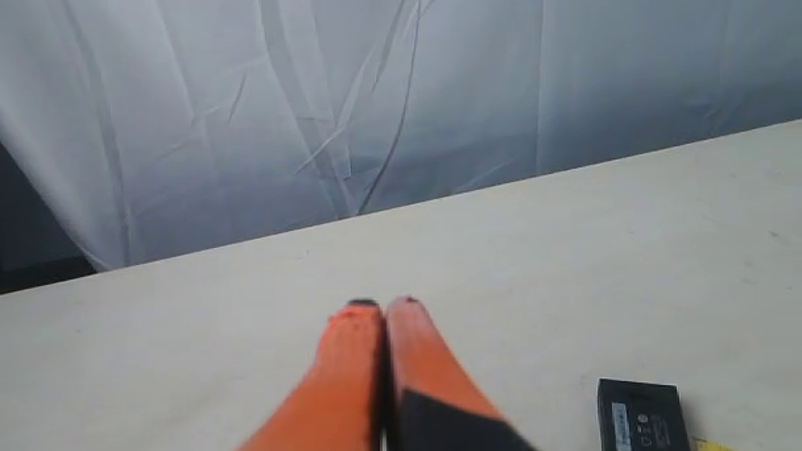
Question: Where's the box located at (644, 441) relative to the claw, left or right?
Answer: right

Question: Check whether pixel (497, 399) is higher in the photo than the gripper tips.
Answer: no

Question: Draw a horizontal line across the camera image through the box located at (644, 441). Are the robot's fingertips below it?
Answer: no

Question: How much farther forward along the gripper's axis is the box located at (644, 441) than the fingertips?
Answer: about 9.6 inches

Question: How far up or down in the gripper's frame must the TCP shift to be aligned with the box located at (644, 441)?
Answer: down: 9.7 inches

